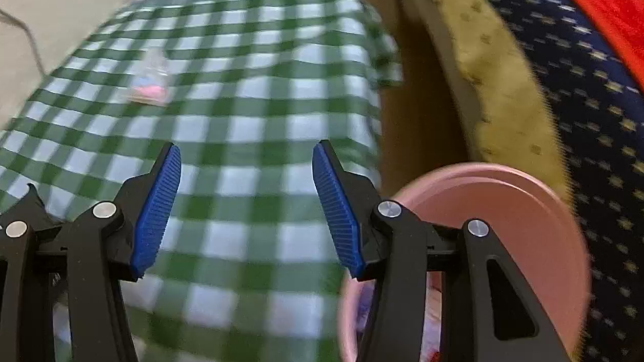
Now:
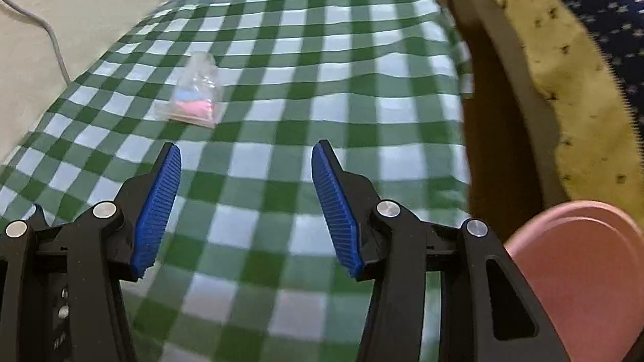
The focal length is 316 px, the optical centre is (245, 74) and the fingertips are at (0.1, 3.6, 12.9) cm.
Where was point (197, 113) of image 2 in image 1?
[151, 95]
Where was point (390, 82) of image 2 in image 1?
[306, 67]
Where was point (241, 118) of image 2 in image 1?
[186, 97]
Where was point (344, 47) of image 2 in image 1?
[274, 40]
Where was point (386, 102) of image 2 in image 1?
[300, 83]
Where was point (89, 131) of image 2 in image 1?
[64, 113]
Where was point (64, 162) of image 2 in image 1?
[44, 139]
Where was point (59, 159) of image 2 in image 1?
[40, 137]
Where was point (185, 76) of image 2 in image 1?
[142, 67]
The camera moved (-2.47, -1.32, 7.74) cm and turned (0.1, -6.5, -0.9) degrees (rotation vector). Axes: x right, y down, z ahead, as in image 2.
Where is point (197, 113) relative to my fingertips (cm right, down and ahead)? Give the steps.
In image 1: (151, 95)
Lens distortion: small
With the camera's turn undone = (151, 95) rotated by (-0.1, 6.5, 0.9) degrees = (189, 94)
Shift in y = 94 - 113 = -19 px
Pixels from centre = 94 - 74 = 20 px
Depth = (focal length * move down - pixels from centre * move ahead) / shift = (316 * (-1.32) - 20 * 7.74) / (-19) = (-417.12 - 154.8) / (-19) = -571.92 / (-19) = 30.1 cm
Right of the camera = (x - centre x) * depth / focal length = (197 - 245) * 30.1 / 316 = -4.6 cm
Down from the camera = (y - centre y) * depth / focal length = (113 - 74) * 30.1 / 316 = 3.7 cm
Offset = (right, down, depth) - fingertips = (-4.6, 3.7, 30.1) - (0.1, 3.6, 12.9) = (-4.7, 0.1, 17.2) cm
Would closing now pinch that exact spot? no
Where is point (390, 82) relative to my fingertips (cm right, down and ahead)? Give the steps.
In image 1: (306, 67)
Lens distortion: too large to triangulate
Depth by eye: about 27.4 cm
Right of the camera: about 13.6 cm
Down from the camera: about 0.8 cm
Offset = (right, down, depth) - fingertips = (13.6, 0.8, 27.4) - (0.1, 3.6, 12.9) = (13.5, -2.8, 14.5) cm
Would closing now pinch that exact spot? no
